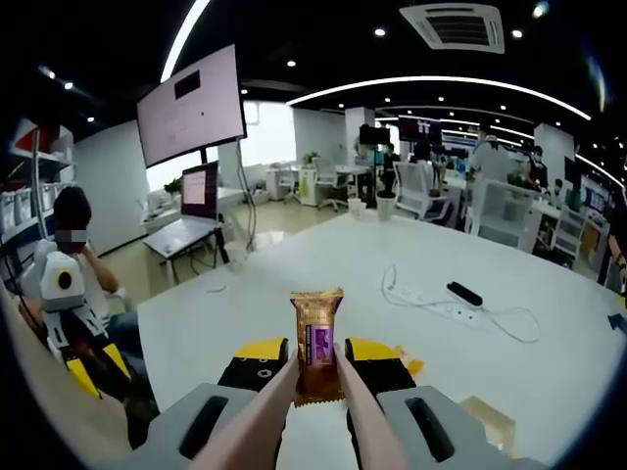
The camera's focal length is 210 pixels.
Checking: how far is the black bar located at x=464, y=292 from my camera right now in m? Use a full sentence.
Relative to the camera, the black bar located at x=464, y=292 sits at a depth of 0.43m.
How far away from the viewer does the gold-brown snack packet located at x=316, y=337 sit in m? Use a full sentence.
The distance from the camera to the gold-brown snack packet located at x=316, y=337 is 0.10m.
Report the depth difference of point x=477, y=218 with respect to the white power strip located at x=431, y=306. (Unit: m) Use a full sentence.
The depth gap between the white power strip located at x=431, y=306 and the farther point x=477, y=218 is 0.81m.
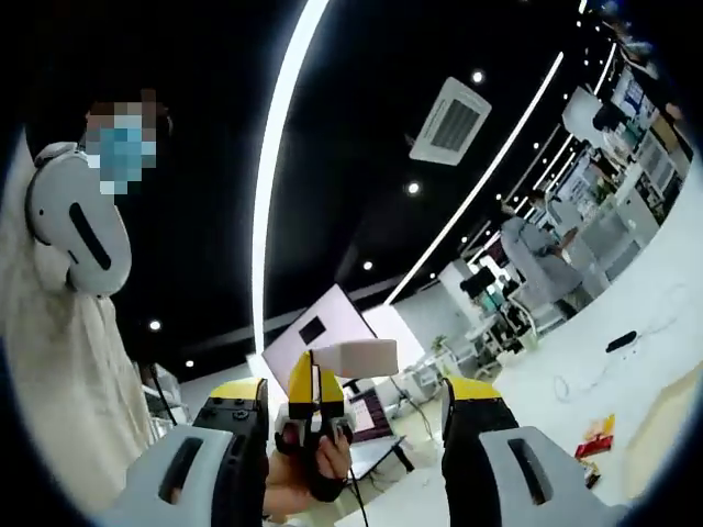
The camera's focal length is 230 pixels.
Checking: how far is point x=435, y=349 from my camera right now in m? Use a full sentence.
Relative to the camera, point x=435, y=349 sits at a depth of 3.93m.
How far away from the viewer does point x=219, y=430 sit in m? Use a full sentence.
The distance from the camera to point x=219, y=430 is 0.06m.
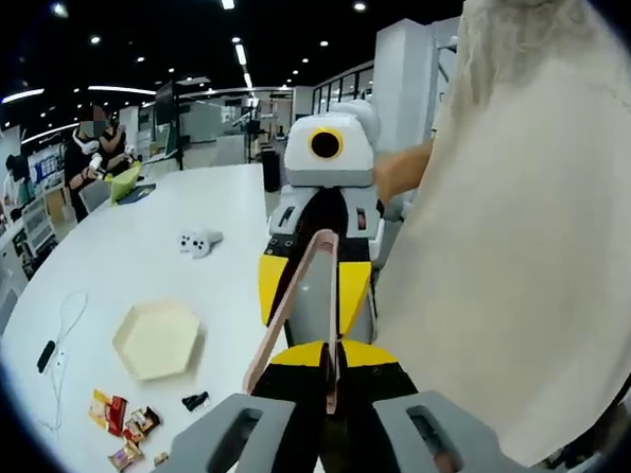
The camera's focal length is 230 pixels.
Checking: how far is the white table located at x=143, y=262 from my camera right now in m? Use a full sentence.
Relative to the camera, the white table located at x=143, y=262 sits at a depth of 0.55m.
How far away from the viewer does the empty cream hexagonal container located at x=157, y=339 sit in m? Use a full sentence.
The distance from the camera to the empty cream hexagonal container located at x=157, y=339 is 0.34m.
